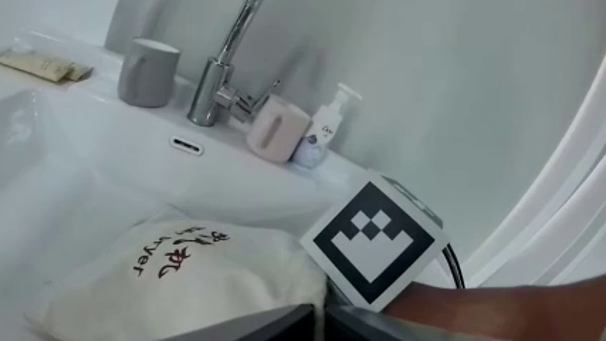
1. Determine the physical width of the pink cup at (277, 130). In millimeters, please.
80
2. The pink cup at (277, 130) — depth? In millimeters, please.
319
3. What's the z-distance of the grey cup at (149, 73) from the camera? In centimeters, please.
24
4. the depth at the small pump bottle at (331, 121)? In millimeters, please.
366
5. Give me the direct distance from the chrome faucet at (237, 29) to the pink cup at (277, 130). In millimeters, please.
166
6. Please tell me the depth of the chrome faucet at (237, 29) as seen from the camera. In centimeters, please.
25
